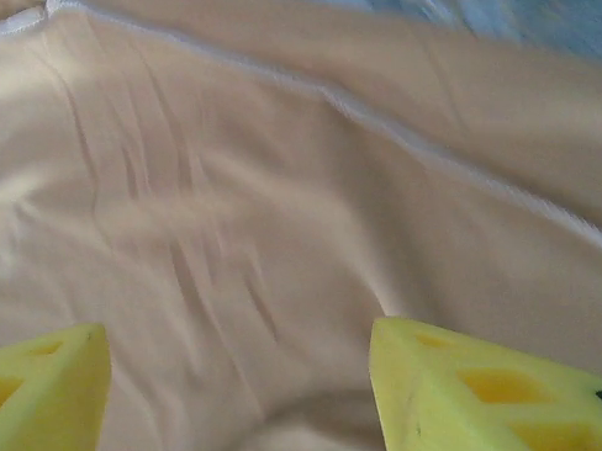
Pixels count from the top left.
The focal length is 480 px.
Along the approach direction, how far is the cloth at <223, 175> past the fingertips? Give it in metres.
0.11 m.
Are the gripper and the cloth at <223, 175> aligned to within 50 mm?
yes
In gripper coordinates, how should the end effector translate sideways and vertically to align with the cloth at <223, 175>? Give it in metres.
Left by 0.01 m, down by 0.02 m.
